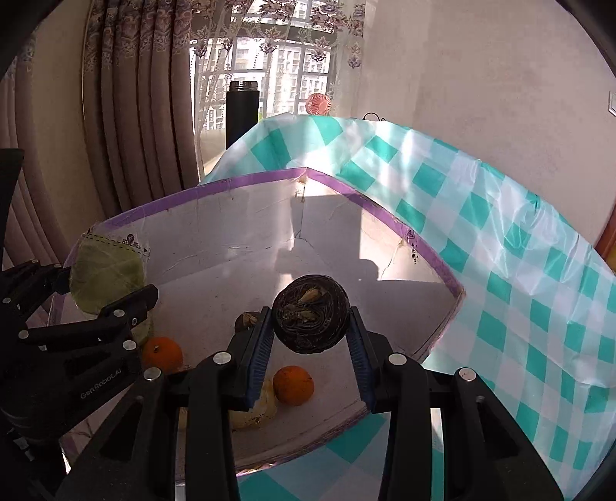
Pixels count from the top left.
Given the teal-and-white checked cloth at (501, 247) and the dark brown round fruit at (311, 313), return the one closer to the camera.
The dark brown round fruit is closer to the camera.
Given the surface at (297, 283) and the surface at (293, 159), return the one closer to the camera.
The surface at (297, 283) is closer to the camera.
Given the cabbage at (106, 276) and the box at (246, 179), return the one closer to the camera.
The cabbage is closer to the camera.
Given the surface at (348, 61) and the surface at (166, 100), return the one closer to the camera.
The surface at (166, 100) is closer to the camera.
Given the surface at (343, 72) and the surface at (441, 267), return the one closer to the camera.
The surface at (441, 267) is closer to the camera.
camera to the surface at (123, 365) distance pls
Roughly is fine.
About 7 centimeters.
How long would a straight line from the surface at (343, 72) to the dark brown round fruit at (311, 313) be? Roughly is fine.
Around 118 centimeters.
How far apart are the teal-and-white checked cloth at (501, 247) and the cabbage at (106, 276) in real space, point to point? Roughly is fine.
About 55 centimeters, straight-line.
